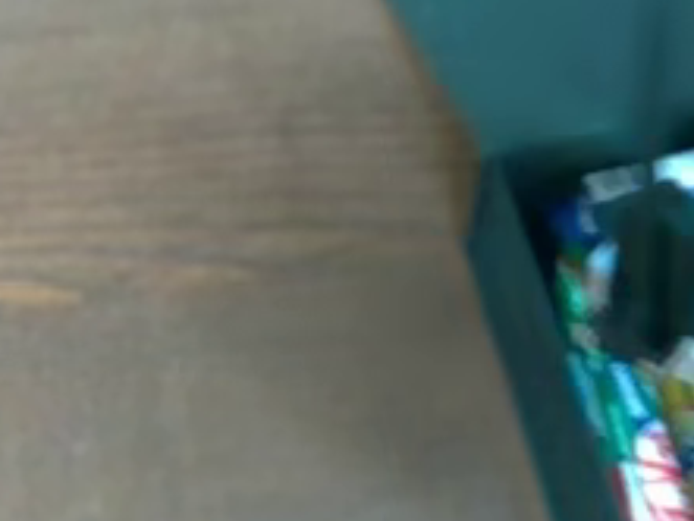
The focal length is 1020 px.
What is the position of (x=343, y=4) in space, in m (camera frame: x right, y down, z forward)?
(-0.001, -0.129, 0.505)

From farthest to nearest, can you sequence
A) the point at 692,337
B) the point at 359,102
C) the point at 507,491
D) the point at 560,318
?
the point at 359,102
the point at 507,491
the point at 560,318
the point at 692,337

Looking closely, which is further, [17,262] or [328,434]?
[17,262]

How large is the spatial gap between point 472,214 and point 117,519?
0.18 metres

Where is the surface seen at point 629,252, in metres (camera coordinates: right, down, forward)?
(0.072, -0.002, 0.258)

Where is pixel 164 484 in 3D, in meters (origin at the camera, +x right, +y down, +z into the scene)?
(-0.070, 0.085, 0.407)

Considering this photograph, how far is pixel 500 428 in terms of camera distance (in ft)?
1.36

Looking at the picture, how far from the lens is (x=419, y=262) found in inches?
17.57

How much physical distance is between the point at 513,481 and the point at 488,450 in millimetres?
15

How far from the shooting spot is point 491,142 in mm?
382

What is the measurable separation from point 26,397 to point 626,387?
0.772 ft

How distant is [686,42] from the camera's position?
429 millimetres

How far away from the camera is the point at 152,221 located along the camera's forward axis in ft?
1.49

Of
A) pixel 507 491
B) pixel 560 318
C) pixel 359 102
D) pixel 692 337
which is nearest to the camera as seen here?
pixel 692 337

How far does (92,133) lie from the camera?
475mm

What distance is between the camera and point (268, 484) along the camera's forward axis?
407mm

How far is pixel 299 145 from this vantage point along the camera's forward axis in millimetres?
470

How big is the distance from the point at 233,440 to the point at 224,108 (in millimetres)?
158

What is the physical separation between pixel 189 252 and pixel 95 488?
0.10 m

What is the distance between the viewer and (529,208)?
39.2 centimetres

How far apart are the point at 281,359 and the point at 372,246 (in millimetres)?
64

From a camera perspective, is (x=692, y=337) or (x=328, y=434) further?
(x=328, y=434)

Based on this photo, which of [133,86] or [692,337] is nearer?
[692,337]
